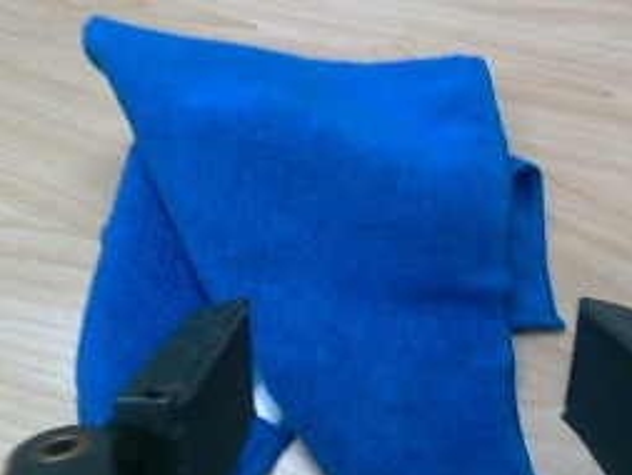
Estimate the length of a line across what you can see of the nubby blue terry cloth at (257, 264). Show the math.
Physical span ≈ 14.0 cm
Edges: (100, 261), (545, 271)
Apparent span = √((545 − 100)² + (271 − 261)²) = 445 px
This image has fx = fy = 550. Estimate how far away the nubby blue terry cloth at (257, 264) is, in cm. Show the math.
Distance from the camera = focal length × physical span / apparent span = 550 × 14.0 / 445 = 17.3 cm
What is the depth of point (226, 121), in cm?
16.5
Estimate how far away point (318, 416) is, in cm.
14.4
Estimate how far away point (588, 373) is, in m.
0.092
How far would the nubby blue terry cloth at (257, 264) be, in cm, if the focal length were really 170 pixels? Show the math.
Distance from the camera = focal length × physical span / apparent span = 170 × 14.0 / 445 = 5.3 cm
